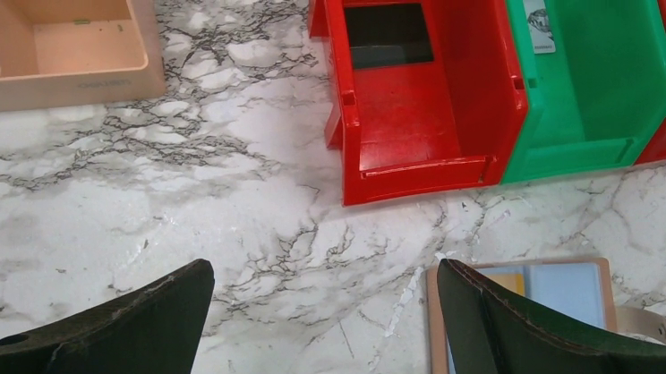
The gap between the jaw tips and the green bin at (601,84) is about 0.304 meters.
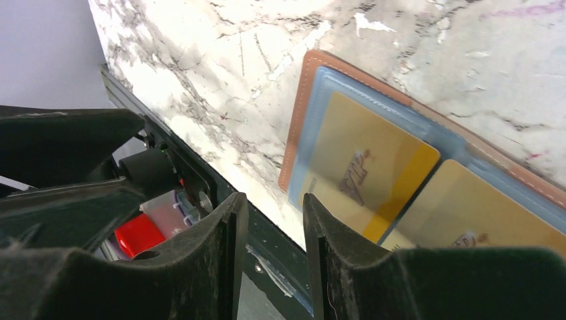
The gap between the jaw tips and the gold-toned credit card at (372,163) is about 0.051 meters.
